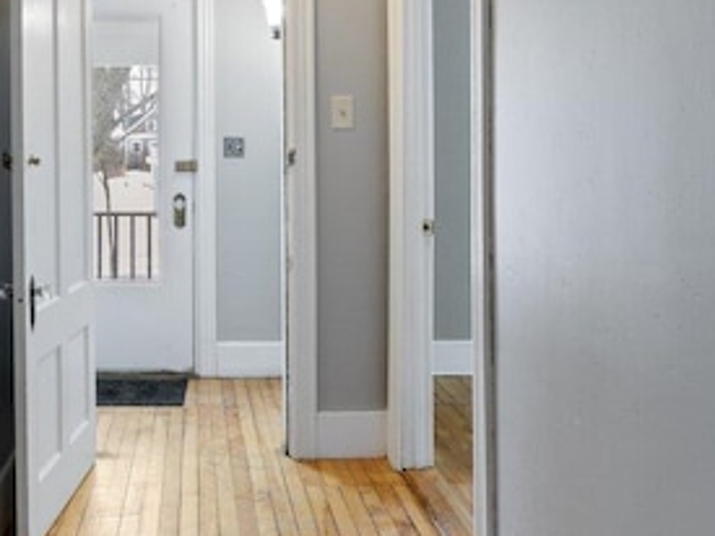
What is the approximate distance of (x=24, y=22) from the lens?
228cm

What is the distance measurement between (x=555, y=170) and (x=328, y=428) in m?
1.86

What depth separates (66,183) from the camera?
2.75m

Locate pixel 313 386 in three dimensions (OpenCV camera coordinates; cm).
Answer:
(-18, 44, 339)

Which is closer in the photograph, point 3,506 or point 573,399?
point 573,399

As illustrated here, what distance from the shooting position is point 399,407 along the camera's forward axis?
333cm

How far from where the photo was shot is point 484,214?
224 centimetres

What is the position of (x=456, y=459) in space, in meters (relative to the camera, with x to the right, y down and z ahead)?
(0.36, 0.72, 3.53)

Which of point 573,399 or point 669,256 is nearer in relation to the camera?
point 669,256

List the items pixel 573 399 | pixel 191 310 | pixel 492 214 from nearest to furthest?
pixel 573 399 → pixel 492 214 → pixel 191 310

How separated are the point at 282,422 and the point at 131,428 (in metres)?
0.65

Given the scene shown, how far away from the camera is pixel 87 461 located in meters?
3.12

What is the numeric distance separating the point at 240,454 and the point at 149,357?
51.3 inches

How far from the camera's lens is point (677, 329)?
4.57 feet

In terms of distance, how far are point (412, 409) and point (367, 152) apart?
0.97 meters

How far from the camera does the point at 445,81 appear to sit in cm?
458

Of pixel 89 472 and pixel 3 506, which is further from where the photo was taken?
pixel 89 472

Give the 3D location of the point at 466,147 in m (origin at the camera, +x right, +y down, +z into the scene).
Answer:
(0.56, -0.65, 4.66)

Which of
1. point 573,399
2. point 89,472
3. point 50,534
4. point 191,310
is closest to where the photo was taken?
point 573,399

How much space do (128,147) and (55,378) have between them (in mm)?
1994

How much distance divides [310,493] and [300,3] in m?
1.77

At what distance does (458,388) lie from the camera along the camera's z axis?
14.9 ft

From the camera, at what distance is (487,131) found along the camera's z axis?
223cm
